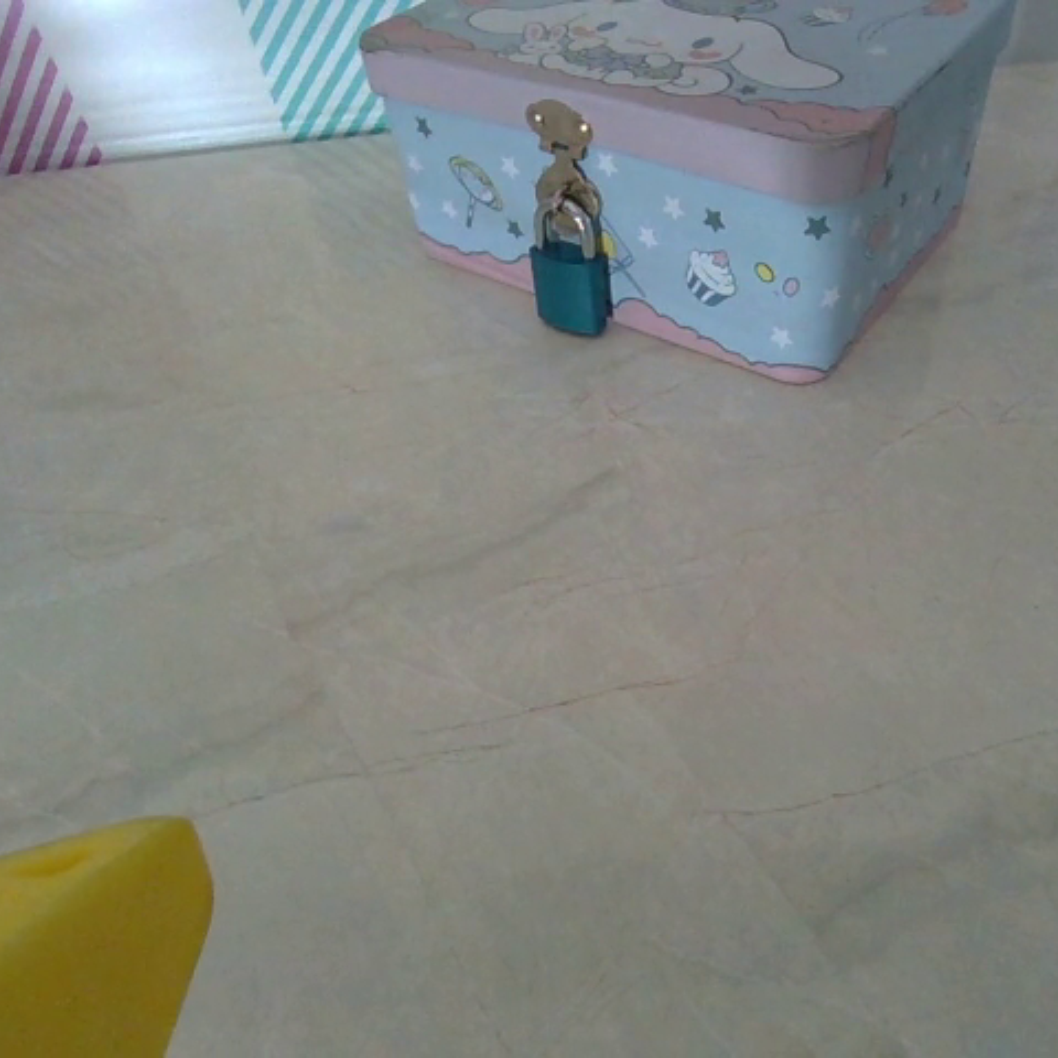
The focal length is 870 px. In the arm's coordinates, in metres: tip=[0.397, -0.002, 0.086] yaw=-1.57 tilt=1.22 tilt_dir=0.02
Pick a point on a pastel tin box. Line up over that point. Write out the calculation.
Pastel tin box: at (812, 199)
Spot straight below the gripper: (664, 1041)
Gap right in the picture ≈ 0.044 m
Gap up in the picture ≈ 0.169 m
Picture right, in the arm's axes = (cos(yaw), sin(yaw)) = (cos(-1.57), sin(-1.57)) = (0.001, -1.000)
Picture up, in the arm's axes = (-sin(yaw), cos(yaw)) = (1.000, 0.001)
Move = gap right · picture right + gap up · picture up = 0.044 · (0.001, -1.000) + 0.169 · (1.000, 0.001) = (0.169, -0.044) m
New position = tip + move = (0.397, -0.002) + (0.169, -0.044) = (0.566, -0.046) m
Distance to move = √(0.169² + (-0.044)²) = 0.175 m
Lined up to begin with (within 0.02 m)? 0.175 ≥ 0.02, so no
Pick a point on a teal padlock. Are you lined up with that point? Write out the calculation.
Teal padlock: at (571, 278)
Spot straight below the gripper: (664, 1041)
Gap right in the picture ≈ -0.022 m
Gap up in the picture ≈ 0.205 m
Picture right, in the arm's axes = (cos(yaw), sin(yaw)) = (cos(-1.57), sin(-1.57)) = (0.001, -1.000)
Picture up, in the arm's axes = (-sin(yaw), cos(yaw)) = (1.000, 0.001)
Move = gap right · picture right + gap up · picture up = -0.022 · (0.001, -1.000) + 0.205 · (1.000, 0.001) = (0.205, 0.022) m
New position = tip + move = (0.397, -0.002) + (0.205, 0.022) = (0.602, 0.020) m
Distance to move = √(0.205² + 0.022²) = 0.206 m
Lined up (within 0.02 m)? 0.206 ≥ 0.02, so no
